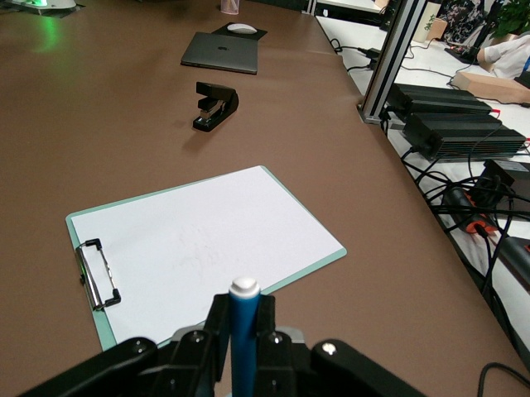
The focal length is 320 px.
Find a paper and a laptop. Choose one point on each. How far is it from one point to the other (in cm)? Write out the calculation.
Paper: pixel (177, 244), depth ≈ 40.5 cm
Laptop: pixel (212, 51), depth ≈ 96.7 cm
Difference across the image ≈ 50.9 cm
Depth difference = 96.7 − 40.5 = 56.2 cm
Distance = √(difference across the image² + depth difference²) = √(50.9² + 56.2²) = 75.8 cm
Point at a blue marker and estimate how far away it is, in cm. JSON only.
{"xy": [243, 293], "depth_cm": 14.4}
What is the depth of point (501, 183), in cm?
50.9
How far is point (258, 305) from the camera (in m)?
0.145
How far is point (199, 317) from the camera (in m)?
0.338
